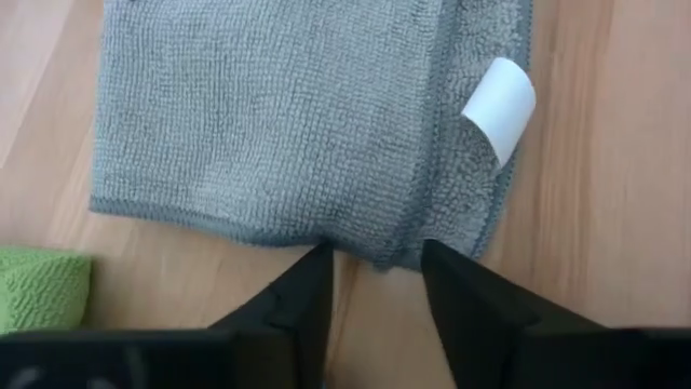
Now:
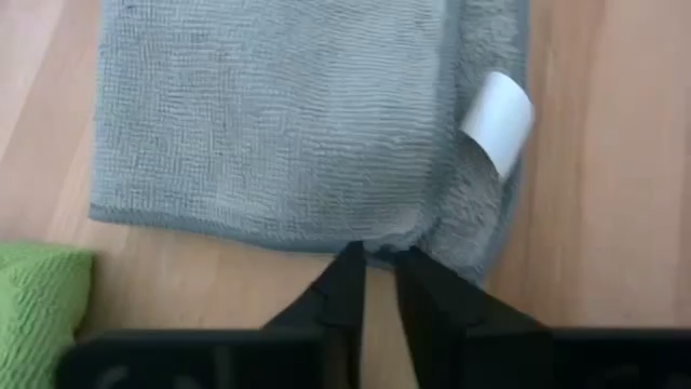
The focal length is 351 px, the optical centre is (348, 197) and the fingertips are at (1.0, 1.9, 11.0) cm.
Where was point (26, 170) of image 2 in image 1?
[27, 173]
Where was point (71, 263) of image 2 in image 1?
[69, 267]
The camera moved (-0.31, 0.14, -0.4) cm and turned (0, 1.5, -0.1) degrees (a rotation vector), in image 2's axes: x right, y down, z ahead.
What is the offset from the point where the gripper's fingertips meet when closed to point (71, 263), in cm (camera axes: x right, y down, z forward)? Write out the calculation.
In image 1: (69, 267)
Lens distortion: small
With the camera's turn undone = (69, 267) rotated by (0, -1.5, 0.1) degrees = (54, 268)
Disparity in x = 54 − 71 = -17 px
Pixels from centre = 54 − 348 = -294 px
Depth = (focal length × move right − pixels from centre × move ahead) ÷ disparity = (351 × (-0.31) − (-294) × (-0.4)) ÷ (-17) = (-108.81 − 117.6) ÷ (-17) = -226.41 ÷ (-17) = 13.3 cm
Right of the camera = (x − centre x) × depth ÷ focal length = (71 − 348) × 13.3 ÷ 351 = -10.5 cm
Down from the camera = (y − centre y) × depth ÷ focal length = (263 − 197) × 13.3 ÷ 351 = 2.5 cm
From the fingertips = (right, down, depth) − fingertips = (-10.5, 2.5, 13.3) − (1.0, 1.9, 11.0) = (-11.5, 0.6, 2.3) cm
Between the fingers? no
